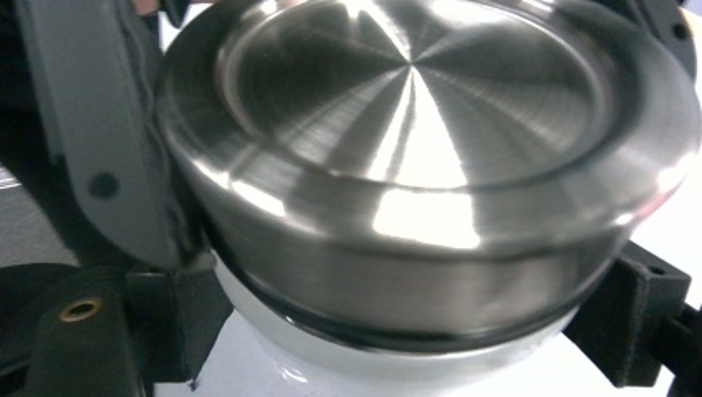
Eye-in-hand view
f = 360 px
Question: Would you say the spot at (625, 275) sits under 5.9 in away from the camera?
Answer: yes

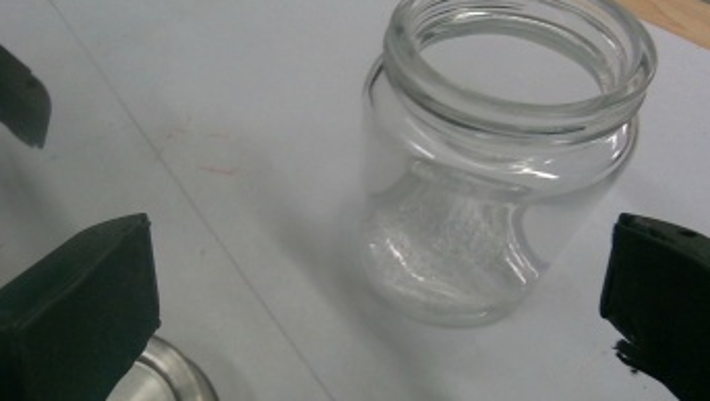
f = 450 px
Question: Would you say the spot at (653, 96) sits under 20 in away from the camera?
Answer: yes

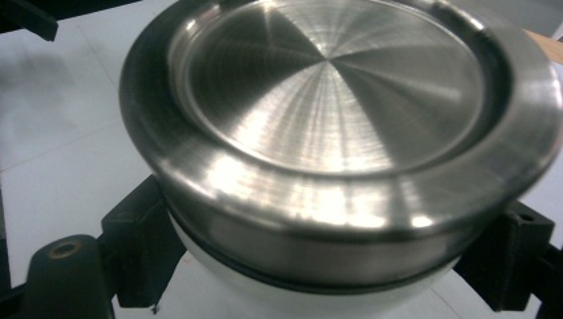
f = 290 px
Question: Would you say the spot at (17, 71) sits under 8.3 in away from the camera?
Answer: no

